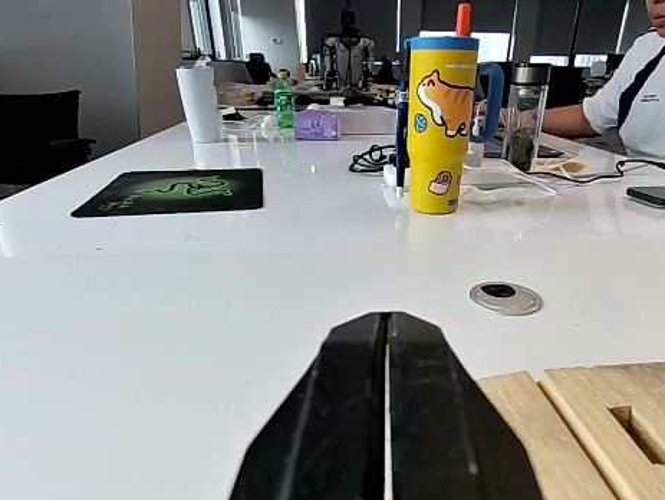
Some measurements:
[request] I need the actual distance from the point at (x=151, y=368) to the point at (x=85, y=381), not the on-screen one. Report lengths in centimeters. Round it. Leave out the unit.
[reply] 4
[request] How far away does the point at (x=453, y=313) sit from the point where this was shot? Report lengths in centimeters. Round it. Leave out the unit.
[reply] 33
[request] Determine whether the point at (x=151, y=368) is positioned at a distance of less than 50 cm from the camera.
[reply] Yes
